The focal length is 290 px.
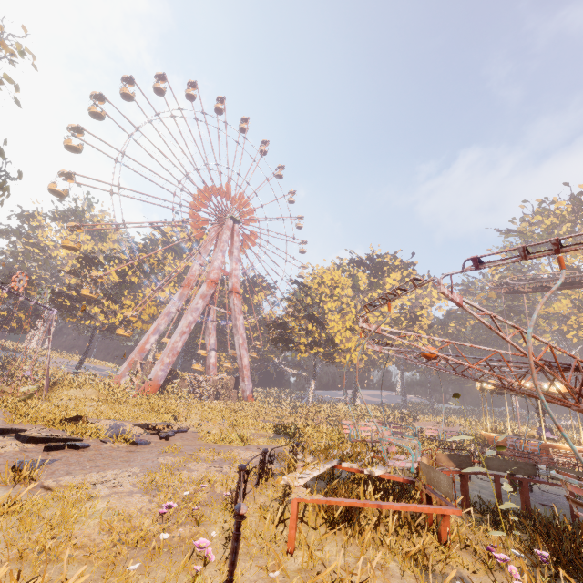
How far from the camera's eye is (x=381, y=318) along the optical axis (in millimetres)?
48406

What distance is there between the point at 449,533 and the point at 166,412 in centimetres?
1802

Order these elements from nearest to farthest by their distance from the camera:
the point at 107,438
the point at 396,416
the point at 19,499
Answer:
the point at 19,499
the point at 107,438
the point at 396,416

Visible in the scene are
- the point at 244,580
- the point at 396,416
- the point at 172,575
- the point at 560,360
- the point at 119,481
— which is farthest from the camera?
the point at 560,360

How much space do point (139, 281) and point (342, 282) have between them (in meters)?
31.9

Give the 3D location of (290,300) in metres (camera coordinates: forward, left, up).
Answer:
(41.22, 0.19, -1.22)

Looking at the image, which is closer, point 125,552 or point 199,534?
point 125,552

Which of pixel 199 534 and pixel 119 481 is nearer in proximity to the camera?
pixel 199 534

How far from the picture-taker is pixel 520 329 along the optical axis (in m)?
4.90

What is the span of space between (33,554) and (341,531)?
4280 millimetres

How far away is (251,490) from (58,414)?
1184 centimetres

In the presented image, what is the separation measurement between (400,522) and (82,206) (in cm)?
9474

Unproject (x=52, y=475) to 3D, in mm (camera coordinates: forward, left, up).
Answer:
(6621, 5431, -4190)

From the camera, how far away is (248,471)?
576cm

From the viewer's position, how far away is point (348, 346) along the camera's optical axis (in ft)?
113

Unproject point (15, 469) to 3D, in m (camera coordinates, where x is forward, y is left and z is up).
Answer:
(6.54, 6.19, -4.00)

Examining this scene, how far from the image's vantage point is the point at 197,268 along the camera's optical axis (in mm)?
44312

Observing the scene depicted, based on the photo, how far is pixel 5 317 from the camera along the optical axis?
125 ft

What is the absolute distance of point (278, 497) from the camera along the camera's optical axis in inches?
230

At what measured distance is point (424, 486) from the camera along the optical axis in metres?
5.61

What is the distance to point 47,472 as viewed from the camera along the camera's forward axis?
6797mm

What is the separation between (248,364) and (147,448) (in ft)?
103

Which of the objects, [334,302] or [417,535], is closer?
[417,535]
